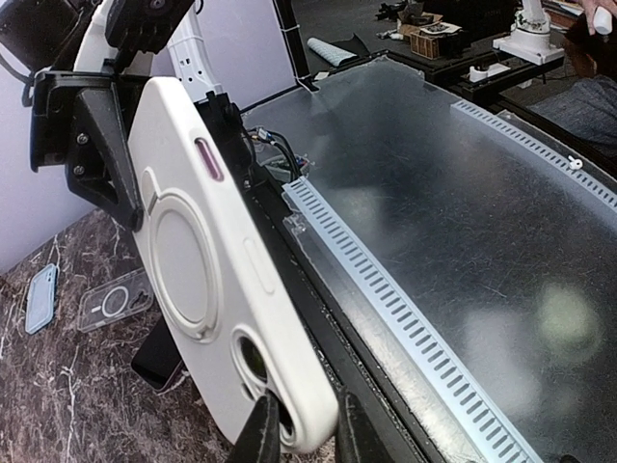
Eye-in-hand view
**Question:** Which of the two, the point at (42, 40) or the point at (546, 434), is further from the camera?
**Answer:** The point at (546, 434) is further away.

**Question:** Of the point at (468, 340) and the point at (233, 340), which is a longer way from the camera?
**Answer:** The more distant is the point at (468, 340).

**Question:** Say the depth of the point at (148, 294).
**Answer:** Approximately 435 mm.

